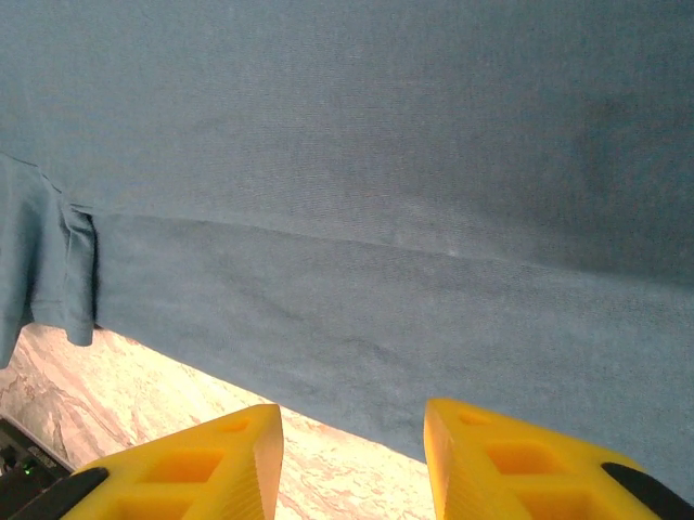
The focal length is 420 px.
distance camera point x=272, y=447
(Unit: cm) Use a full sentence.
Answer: From where the picture was taken, point x=272, y=447 is about 8.5 cm away.
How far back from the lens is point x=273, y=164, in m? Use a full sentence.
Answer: The distance between the lens and point x=273, y=164 is 0.179 m.
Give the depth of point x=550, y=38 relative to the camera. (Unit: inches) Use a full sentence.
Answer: From the lens, point x=550, y=38 is about 4.6 in away.
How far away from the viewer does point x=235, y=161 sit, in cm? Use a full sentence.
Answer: Relative to the camera, point x=235, y=161 sits at a depth of 19.0 cm.
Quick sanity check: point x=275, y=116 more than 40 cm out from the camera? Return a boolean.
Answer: false
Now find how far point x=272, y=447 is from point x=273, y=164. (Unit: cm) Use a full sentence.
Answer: Measured in 3D, the distance from point x=273, y=164 to point x=272, y=447 is 12.4 cm.
